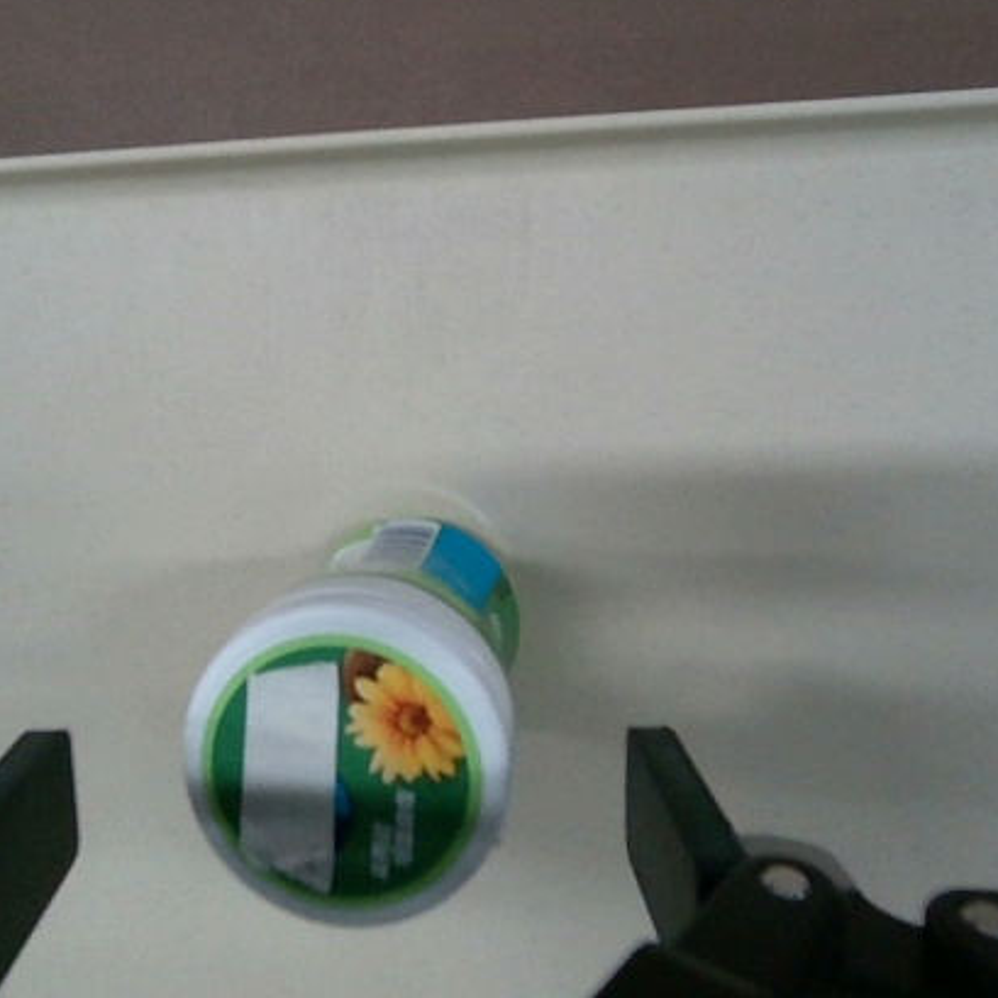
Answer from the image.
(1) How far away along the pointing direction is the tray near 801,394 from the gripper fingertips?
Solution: ~0.069 metres
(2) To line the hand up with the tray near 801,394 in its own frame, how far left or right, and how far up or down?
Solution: right: 0.099 metres / up: 0.049 metres
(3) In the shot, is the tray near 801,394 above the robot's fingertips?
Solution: yes
